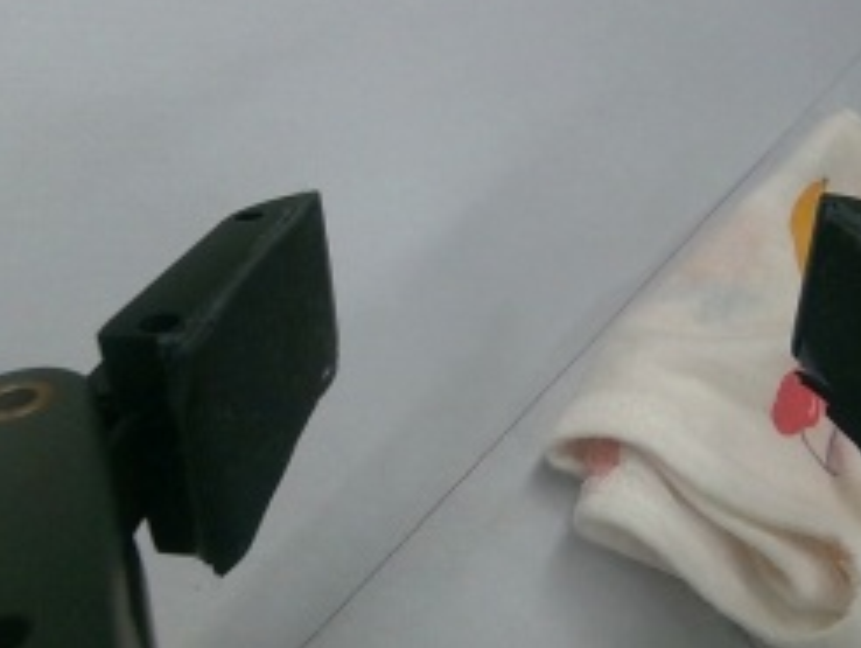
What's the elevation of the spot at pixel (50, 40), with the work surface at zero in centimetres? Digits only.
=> 0.0
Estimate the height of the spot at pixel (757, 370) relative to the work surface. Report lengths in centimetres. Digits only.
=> 1.6
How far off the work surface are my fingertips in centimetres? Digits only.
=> 6.6
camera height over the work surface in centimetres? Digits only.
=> 15.7
